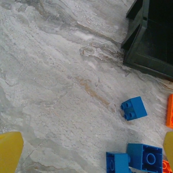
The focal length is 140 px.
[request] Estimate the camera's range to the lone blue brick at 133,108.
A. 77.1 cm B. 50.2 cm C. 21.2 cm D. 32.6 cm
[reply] C.
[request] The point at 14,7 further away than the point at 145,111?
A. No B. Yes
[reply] B.
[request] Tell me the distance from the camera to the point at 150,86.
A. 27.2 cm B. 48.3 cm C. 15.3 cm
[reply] A.
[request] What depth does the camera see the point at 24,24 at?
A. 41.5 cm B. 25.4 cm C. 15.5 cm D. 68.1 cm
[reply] B.
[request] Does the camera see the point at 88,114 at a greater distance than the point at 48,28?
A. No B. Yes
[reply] A.
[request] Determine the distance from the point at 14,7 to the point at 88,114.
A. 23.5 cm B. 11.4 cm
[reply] A.
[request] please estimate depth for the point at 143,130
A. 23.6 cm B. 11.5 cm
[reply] A.
